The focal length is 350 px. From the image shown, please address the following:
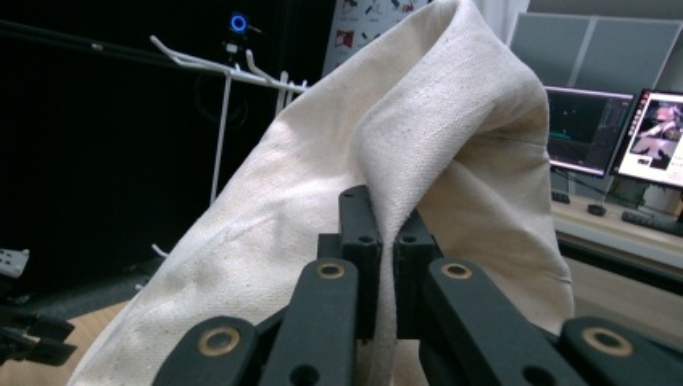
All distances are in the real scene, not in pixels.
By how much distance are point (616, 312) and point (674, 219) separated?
56.8 centimetres

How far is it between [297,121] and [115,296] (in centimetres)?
155.4

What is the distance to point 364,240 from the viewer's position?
8.3cm

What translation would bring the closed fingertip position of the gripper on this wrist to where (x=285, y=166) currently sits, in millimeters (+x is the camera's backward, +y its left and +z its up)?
(-64, 36, 20)

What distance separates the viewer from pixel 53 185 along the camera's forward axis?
1.112 meters

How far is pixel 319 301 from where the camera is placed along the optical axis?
2.44 inches

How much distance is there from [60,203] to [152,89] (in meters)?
0.484

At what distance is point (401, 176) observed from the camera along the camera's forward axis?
0.093 meters

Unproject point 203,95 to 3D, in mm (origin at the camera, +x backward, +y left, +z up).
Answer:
(-1369, 537, 381)

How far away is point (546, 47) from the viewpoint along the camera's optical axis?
177.5 cm

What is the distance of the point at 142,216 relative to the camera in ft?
4.537

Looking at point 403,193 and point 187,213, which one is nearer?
point 403,193

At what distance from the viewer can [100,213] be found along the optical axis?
125.6cm

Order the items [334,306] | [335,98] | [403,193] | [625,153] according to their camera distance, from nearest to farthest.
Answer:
[334,306] < [403,193] < [335,98] < [625,153]

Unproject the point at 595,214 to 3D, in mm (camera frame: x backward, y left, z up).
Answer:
(-1318, -965, -84)

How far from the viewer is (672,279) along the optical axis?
2.853 ft

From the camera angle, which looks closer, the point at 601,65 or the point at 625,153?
the point at 625,153

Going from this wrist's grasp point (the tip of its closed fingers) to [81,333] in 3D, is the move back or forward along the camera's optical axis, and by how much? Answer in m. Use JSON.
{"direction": "forward", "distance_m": 0.393}

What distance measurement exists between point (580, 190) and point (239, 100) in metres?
1.691

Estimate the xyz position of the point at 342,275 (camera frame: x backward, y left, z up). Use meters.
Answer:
(-0.070, 0.000, -0.017)

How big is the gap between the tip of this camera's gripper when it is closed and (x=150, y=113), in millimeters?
1355

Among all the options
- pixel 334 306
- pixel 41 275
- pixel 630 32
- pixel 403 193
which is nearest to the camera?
pixel 334 306

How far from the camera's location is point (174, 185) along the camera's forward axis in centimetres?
143.4

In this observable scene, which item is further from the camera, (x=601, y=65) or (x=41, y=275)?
(x=601, y=65)

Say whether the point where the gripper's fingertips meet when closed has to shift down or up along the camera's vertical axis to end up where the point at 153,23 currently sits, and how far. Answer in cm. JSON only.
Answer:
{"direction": "up", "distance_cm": 56.4}

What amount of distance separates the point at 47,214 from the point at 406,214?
142.8cm

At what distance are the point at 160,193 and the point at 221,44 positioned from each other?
63.7 centimetres
